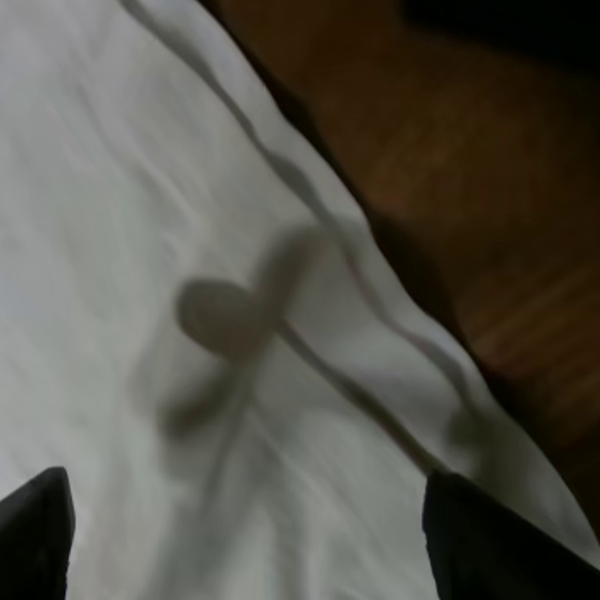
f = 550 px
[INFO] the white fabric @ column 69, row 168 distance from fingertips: 107 mm
